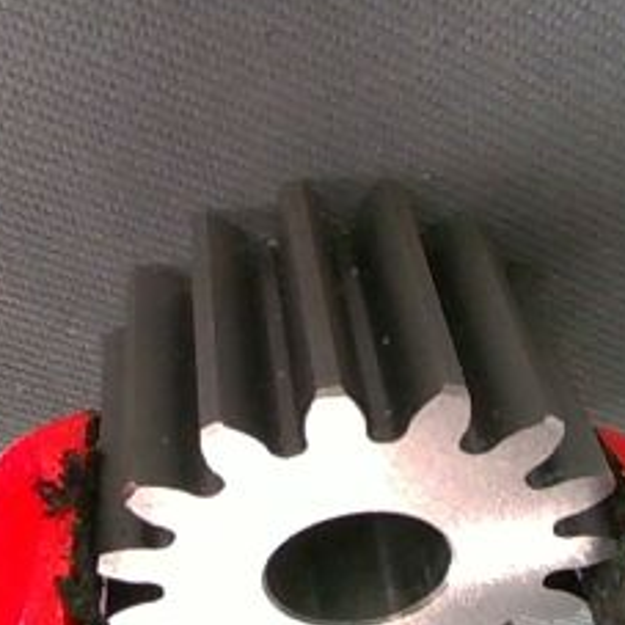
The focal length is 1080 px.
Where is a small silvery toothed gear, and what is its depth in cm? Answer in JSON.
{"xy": [353, 477], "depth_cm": 7.7}
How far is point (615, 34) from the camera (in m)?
0.09
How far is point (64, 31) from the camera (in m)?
0.08
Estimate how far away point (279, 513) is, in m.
0.08
